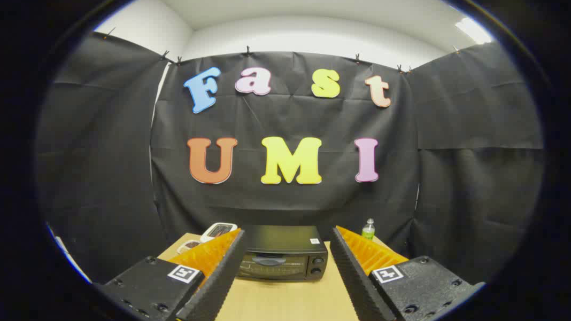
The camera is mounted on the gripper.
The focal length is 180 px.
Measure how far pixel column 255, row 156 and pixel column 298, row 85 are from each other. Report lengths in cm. Approx. 59.1 cm
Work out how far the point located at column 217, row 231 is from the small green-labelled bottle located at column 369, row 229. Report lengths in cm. Approx. 66.5 cm
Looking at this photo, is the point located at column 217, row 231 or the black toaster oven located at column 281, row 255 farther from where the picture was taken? The point located at column 217, row 231
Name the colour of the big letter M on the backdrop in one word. Yellow
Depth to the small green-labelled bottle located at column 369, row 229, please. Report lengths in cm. Approx. 66.1 cm
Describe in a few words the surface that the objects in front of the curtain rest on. A light wooden table
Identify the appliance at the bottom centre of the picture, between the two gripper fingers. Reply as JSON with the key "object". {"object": "toaster oven"}
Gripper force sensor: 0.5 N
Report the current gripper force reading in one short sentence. The gripper force reading is 0.5 N.
